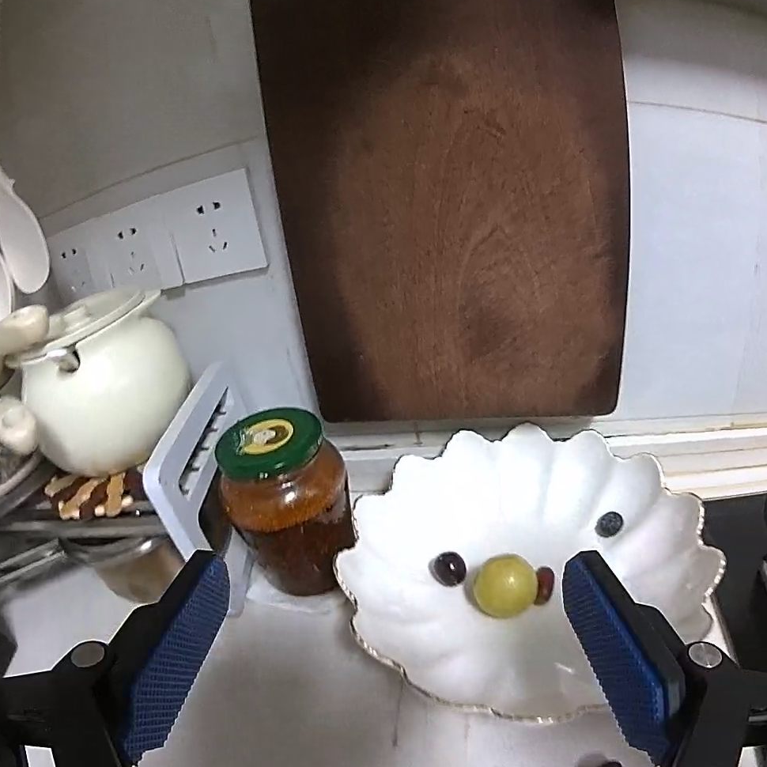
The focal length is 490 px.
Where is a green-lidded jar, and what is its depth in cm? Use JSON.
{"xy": [284, 478], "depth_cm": 33.5}
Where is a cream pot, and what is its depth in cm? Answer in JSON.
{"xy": [104, 371], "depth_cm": 31.7}
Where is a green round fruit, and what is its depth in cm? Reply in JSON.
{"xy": [504, 588], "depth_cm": 33.1}
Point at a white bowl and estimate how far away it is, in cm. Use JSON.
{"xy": [530, 496], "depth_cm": 44.2}
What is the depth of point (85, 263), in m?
0.401
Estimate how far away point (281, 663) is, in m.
0.346
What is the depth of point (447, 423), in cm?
47.0
